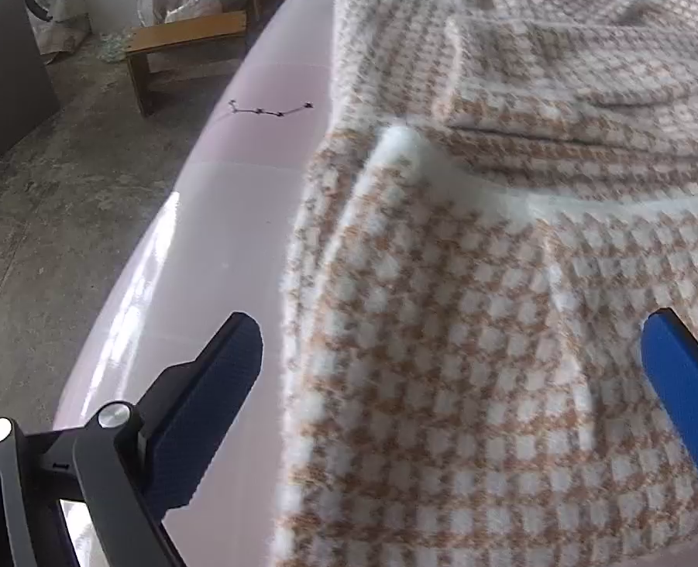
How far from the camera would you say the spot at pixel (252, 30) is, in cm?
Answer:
128.3 cm.
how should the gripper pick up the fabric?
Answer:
pinch a raised fold gently and lift slowly so it doesn't snag or slip.
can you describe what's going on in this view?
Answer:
a checked, fuzzy cloth is lying in folds over a smooth, shiny surface, with the gripper's two fingers reaching in from either side. beyond the curved edge there's a bare grey floor with a small bench near the top left.
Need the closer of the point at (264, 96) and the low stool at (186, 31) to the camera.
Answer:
The point at (264, 96).
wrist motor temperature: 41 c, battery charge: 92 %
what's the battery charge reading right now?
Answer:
92 %
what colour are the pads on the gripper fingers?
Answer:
they're blue.
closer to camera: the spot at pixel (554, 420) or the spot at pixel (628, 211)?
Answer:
The spot at pixel (554, 420).
